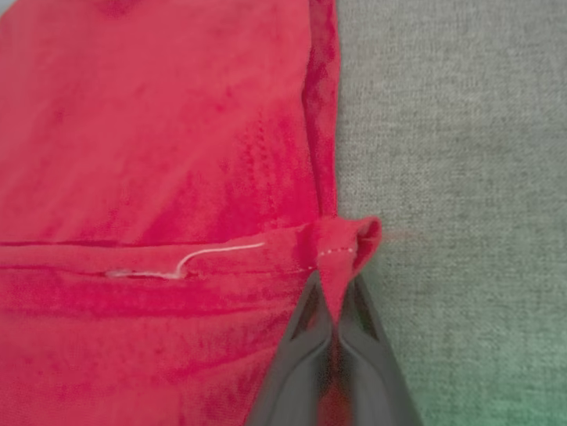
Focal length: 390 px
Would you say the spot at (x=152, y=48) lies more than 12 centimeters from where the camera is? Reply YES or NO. YES
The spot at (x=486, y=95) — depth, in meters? 0.116 meters
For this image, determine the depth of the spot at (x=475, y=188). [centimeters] 10.5 centimeters
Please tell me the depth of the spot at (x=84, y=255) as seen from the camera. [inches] 6.2 inches
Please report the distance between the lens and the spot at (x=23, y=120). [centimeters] 20.2 centimeters
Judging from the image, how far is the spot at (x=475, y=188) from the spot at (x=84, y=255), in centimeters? 14.2 centimeters
